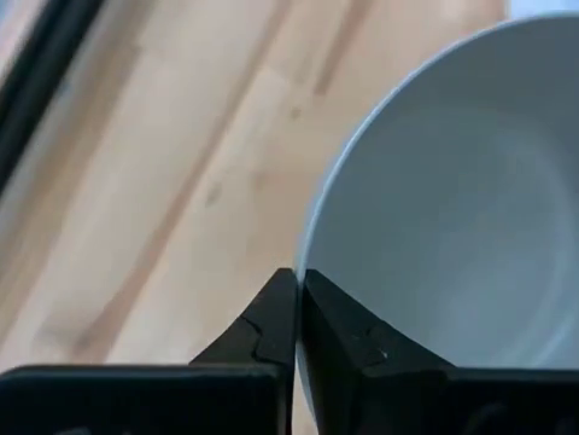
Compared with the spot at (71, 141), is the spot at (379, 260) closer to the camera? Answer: yep
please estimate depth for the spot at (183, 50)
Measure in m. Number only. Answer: 0.234
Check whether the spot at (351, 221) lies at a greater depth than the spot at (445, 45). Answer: nope
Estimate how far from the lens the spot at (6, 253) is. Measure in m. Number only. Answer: 0.217
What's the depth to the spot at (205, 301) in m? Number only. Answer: 0.241
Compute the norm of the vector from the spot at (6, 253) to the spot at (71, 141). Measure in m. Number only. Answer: 0.075
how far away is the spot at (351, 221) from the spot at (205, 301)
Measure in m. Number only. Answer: 0.144
